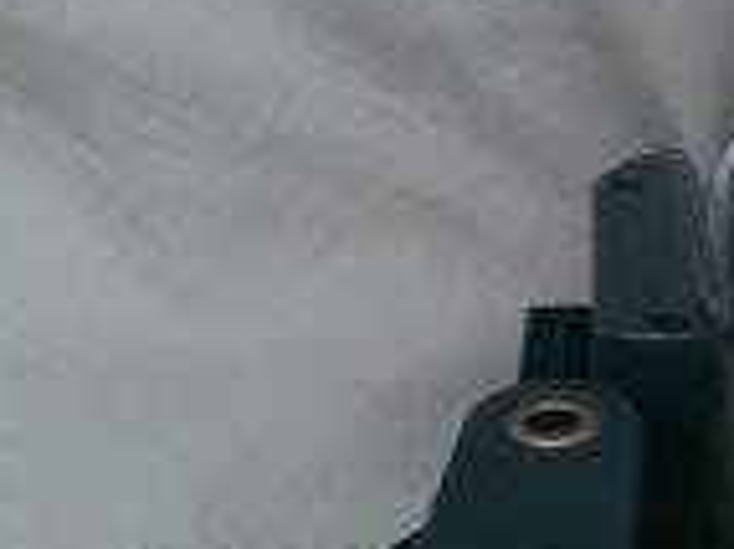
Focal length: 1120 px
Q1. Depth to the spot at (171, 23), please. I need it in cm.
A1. 13 cm

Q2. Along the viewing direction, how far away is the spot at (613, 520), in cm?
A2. 6 cm

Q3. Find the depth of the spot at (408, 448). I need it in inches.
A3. 4 in

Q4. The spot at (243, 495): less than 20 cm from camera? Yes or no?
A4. yes

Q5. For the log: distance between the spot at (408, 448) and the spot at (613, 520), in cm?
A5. 4 cm

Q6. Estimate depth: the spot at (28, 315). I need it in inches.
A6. 5 in

